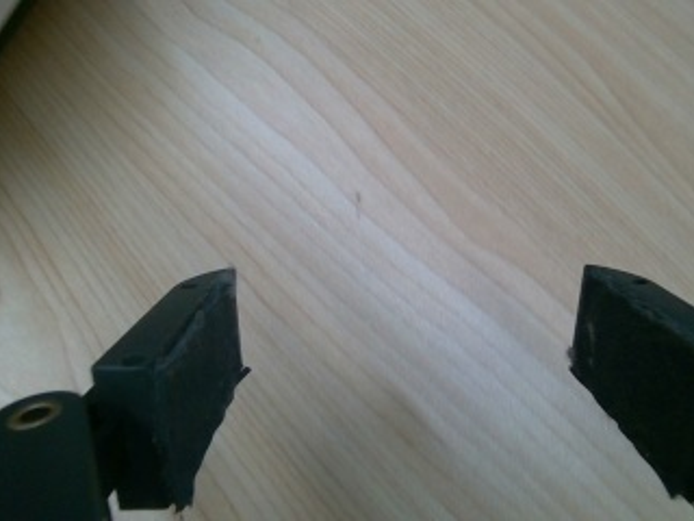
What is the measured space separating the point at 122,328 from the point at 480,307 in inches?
4.39

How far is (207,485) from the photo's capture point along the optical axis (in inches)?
4.97

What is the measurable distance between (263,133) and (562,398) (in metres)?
0.136

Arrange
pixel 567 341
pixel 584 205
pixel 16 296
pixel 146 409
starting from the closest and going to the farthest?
pixel 146 409, pixel 16 296, pixel 567 341, pixel 584 205

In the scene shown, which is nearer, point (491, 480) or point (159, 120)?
point (491, 480)

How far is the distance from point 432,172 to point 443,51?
62 millimetres

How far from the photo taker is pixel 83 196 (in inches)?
5.92

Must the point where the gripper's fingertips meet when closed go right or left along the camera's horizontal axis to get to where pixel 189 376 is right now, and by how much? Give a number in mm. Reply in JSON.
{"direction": "left", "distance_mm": 38}

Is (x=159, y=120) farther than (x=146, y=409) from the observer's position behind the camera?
Yes

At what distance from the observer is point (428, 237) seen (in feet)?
0.541

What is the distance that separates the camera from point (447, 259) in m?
0.163

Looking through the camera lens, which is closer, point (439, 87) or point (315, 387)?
point (315, 387)

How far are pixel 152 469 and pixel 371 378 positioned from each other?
85 millimetres

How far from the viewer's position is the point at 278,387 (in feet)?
0.454

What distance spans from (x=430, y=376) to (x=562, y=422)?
0.046 metres

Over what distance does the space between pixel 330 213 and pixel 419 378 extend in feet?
0.203

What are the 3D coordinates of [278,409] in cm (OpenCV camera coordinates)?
(-1.9, 4.3, 13.6)

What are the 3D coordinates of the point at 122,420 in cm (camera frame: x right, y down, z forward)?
(-3.0, 2.1, 6.5)

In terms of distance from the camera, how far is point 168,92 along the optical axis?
6.68 inches

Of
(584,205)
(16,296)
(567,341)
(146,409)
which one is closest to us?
(146,409)

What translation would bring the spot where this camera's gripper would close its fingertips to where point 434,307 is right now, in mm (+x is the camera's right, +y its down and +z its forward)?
(15, 9, 44)

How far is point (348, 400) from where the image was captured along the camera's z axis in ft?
0.460

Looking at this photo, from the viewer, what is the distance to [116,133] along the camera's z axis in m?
0.160

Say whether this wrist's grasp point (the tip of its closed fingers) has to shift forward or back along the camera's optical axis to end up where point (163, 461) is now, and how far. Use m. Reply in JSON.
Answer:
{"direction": "back", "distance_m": 0.046}

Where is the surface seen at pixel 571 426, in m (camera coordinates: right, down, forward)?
(0.072, 0.053, 0.148)

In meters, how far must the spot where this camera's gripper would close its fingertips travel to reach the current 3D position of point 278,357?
0.050

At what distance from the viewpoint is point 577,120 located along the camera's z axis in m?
0.198
